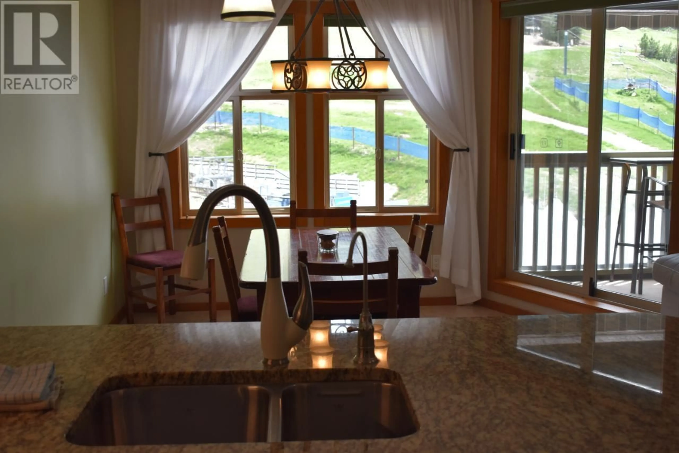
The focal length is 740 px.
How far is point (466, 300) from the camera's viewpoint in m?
5.41

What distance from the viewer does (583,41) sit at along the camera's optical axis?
4.72 metres

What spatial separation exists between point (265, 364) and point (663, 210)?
358 cm

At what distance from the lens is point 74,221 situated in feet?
13.6

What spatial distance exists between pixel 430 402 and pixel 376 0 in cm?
418

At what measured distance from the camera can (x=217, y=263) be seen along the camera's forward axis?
213 inches

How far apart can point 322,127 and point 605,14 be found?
2014 millimetres

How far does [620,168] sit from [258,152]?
2.48 m

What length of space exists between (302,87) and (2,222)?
142cm

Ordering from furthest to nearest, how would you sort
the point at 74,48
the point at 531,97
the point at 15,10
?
the point at 531,97 → the point at 74,48 → the point at 15,10

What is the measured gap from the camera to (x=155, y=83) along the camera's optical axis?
5090 mm

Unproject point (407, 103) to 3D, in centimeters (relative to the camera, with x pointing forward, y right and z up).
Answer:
(544, 50, 90)

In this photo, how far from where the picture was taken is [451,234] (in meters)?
5.32

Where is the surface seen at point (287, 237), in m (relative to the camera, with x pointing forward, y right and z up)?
(4.10, -0.29, -0.06)

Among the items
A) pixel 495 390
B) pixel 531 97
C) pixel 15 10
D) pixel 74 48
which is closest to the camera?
pixel 495 390

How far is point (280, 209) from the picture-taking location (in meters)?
5.46

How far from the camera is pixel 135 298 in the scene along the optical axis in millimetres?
5309

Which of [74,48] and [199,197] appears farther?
[199,197]

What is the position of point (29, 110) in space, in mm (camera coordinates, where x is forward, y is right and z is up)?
(3592, -1501, 563)

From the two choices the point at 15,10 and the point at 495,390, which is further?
the point at 15,10

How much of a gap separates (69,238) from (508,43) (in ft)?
10.3

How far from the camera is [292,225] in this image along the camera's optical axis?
455 cm
